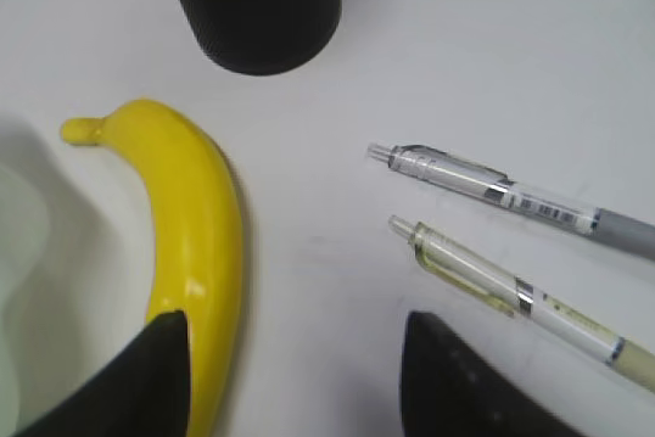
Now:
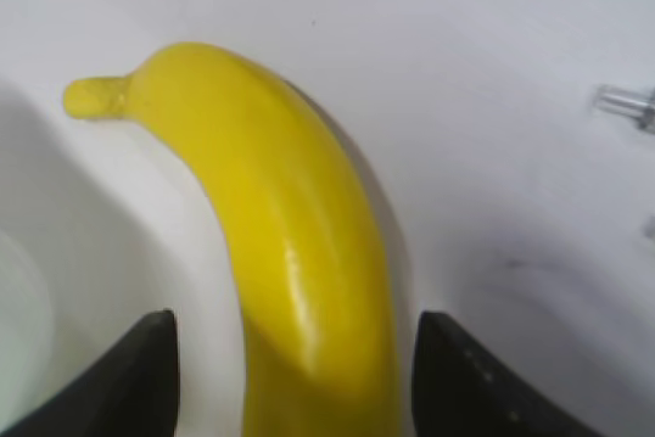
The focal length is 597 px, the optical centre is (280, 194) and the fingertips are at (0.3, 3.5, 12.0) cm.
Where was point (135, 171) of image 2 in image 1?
[101, 178]
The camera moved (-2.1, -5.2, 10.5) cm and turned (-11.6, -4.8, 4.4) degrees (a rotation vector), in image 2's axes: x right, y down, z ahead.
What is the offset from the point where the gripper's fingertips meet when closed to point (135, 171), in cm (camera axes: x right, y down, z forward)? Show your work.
In image 1: (101, 178)
Lens distortion: small
With the camera's turn undone = (101, 178) rotated by (11.6, 4.8, -4.4) degrees = (145, 69)
Shift in y = 69 - 171 = -102 px
Pixels from centre = 69 - 194 = -125 px
Depth = (focal length * move down - pixels from centre * move ahead) / shift = (597 * (-5.2) - (-125) * 10.5) / (-102) = (-3104.4 - (-1312.5)) / (-102) = -1791.9 / (-102) = 17.6 cm
Right of the camera = (x - centre x) * depth / focal length = (135 - 280) * 17.6 / 597 = -4.3 cm
Down from the camera = (y - centre y) * depth / focal length = (171 - 194) * 17.6 / 597 = -0.7 cm
Offset = (right, down, depth) - fingertips = (-4.3, -0.7, 17.6) - (0.3, 3.5, 12.0) = (-4.6, -4.2, 5.6) cm
Between the fingers? no
